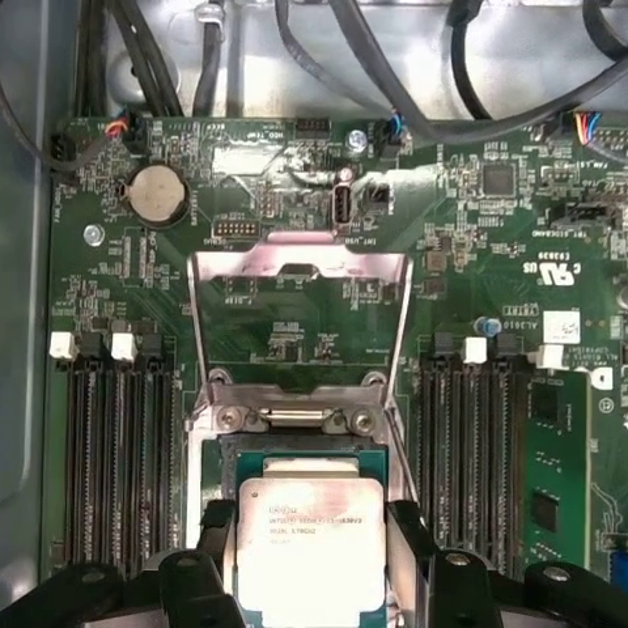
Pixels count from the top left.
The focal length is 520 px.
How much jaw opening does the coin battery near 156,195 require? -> 2.4 centimeters or so.
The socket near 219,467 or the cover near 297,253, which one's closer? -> The cover, by the look of it.
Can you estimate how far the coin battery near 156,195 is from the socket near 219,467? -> It's about 9.8 centimeters.
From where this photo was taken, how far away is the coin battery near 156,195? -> Its depth is about 18.3 centimeters.
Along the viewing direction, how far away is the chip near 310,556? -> Approximately 15.2 centimeters.
